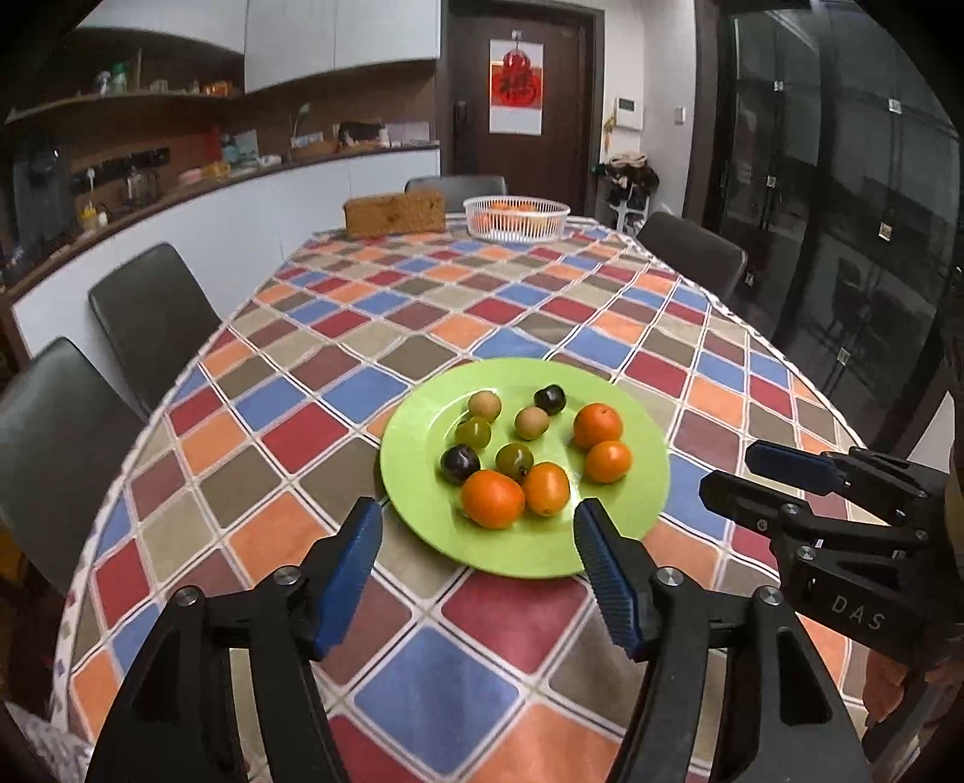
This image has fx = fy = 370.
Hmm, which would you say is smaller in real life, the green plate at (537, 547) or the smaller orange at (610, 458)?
The smaller orange.
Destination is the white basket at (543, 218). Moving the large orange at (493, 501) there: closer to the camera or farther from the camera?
Farther.
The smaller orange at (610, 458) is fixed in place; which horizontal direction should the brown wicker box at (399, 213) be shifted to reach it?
Right.
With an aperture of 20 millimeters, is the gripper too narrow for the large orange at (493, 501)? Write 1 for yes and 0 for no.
1
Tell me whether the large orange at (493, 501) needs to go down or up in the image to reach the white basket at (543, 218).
Up.
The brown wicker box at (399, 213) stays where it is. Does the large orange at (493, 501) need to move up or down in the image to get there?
Up.
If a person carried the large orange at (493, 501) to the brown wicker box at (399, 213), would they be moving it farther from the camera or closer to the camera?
Farther.
